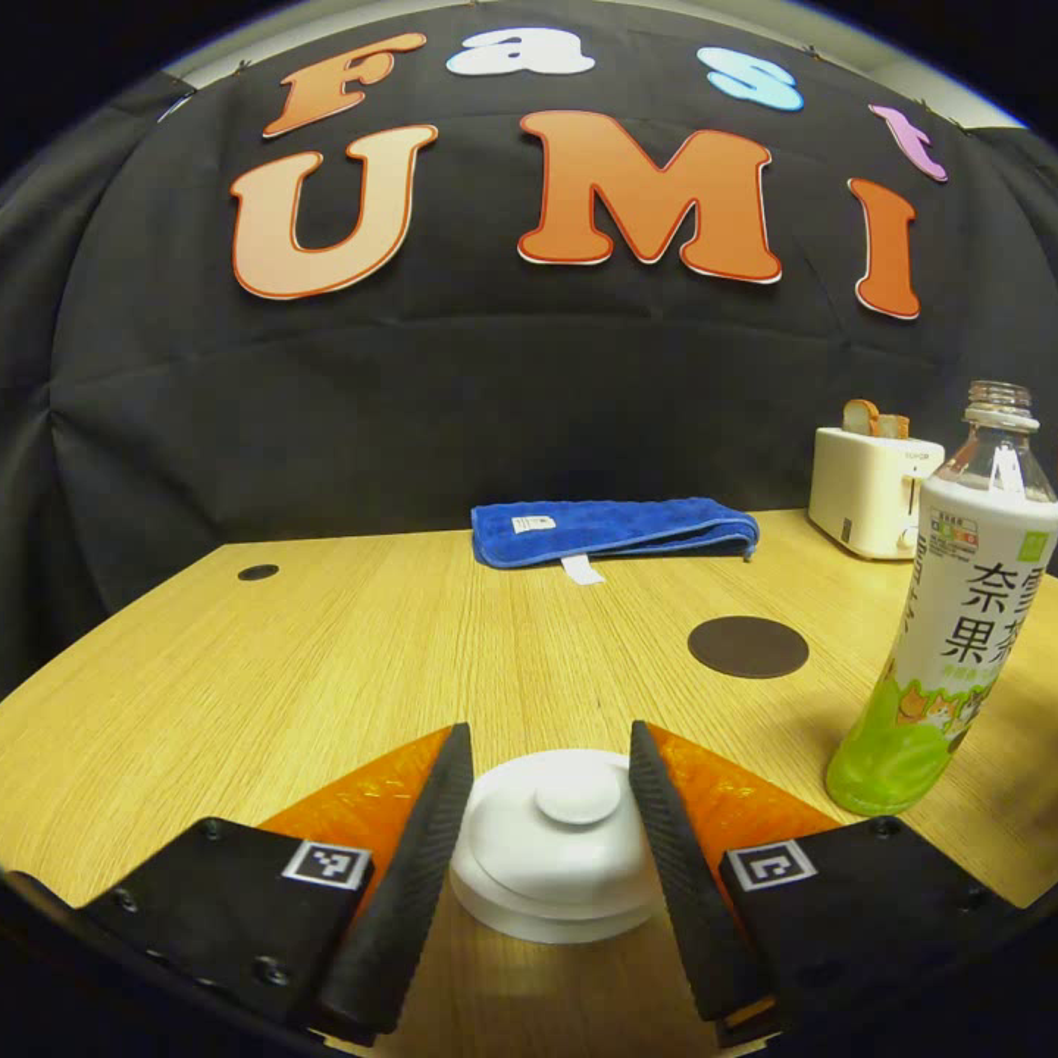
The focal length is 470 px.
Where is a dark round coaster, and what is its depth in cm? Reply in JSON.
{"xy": [748, 648], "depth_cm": 34.0}
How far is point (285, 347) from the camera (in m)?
0.523
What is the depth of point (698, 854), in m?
0.071
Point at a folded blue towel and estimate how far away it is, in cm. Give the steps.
Position in the image: (612, 529)
Endpoints: (472, 537), (755, 523)
Size in pixels = sqrt((755 - 472)^2 + (537 - 523)^2) = 283 px
True size ≈ 35.9 cm
Distance = focal length * true size / size in pixels = 470 * 35.9 / 283 = 59.6 cm
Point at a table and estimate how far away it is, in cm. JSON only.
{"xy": [310, 661], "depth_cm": 34.2}
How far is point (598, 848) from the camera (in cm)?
10.6
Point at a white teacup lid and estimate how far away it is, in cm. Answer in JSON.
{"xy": [559, 838], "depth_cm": 11.0}
